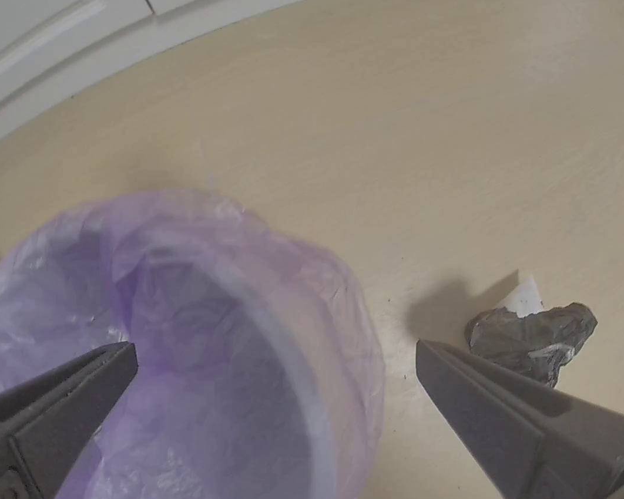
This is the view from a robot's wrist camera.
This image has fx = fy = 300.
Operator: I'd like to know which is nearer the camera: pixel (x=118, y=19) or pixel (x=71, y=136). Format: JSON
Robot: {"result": "pixel (x=118, y=19)"}
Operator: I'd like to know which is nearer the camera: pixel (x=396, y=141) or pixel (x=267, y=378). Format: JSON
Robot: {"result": "pixel (x=267, y=378)"}
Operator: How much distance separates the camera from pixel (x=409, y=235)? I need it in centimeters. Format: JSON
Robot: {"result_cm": 37.3}
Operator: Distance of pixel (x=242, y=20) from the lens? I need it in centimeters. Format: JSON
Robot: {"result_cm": 40.8}
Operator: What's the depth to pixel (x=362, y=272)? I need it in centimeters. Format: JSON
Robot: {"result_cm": 36.8}
